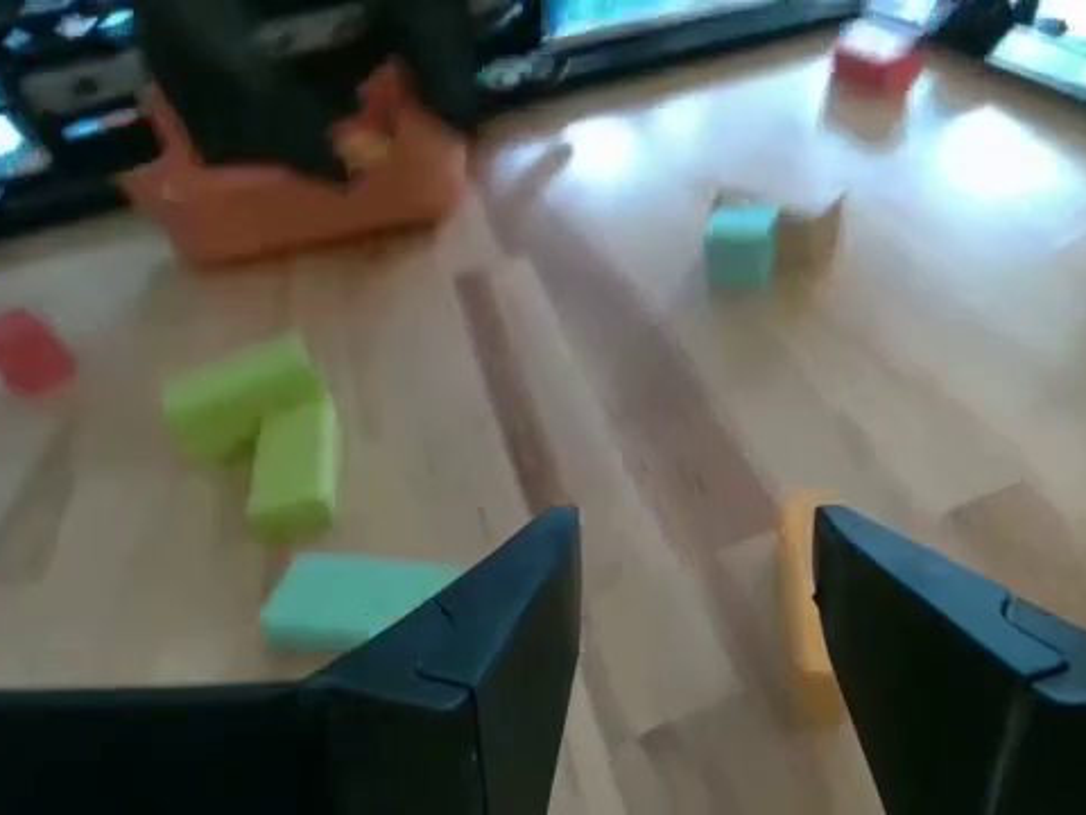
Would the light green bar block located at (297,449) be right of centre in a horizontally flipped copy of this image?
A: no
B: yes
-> B
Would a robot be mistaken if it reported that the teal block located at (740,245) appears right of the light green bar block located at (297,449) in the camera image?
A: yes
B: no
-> B
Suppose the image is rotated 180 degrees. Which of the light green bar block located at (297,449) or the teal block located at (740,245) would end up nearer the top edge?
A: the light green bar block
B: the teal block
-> A
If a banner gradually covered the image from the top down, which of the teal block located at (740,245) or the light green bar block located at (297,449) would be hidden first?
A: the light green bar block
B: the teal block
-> B
